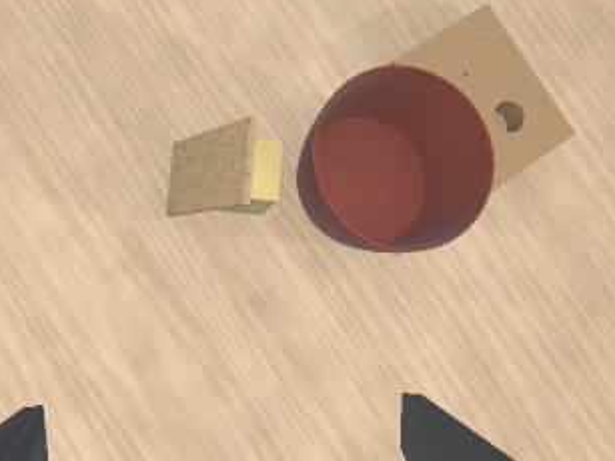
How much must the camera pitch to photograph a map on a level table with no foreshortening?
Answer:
16 degrees
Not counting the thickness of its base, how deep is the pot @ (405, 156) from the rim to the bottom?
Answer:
0.097 meters
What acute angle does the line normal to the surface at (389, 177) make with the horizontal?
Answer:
90 degrees
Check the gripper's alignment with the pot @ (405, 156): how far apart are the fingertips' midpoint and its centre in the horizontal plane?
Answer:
0.216 meters
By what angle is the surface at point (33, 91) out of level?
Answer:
0 degrees
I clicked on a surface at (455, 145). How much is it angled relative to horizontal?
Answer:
84 degrees
